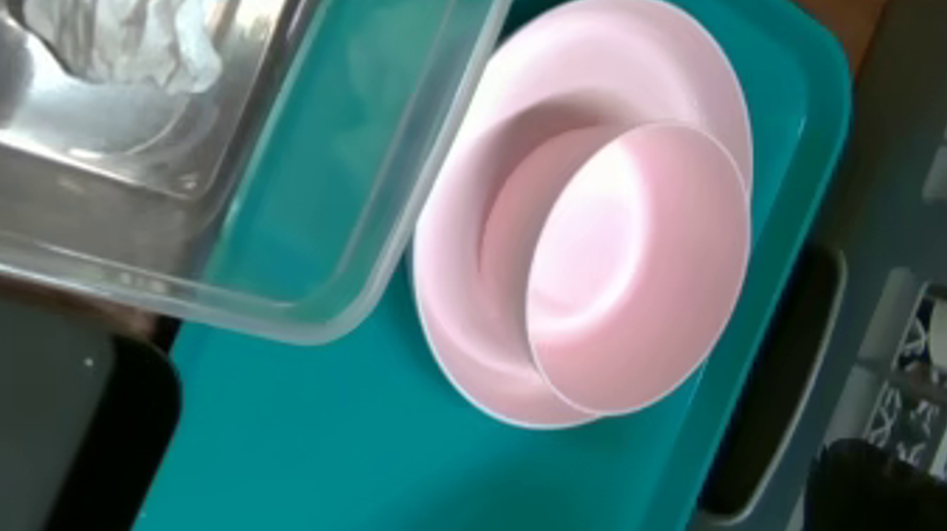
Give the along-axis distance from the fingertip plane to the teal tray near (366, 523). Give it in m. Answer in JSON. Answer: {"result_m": 0.200}
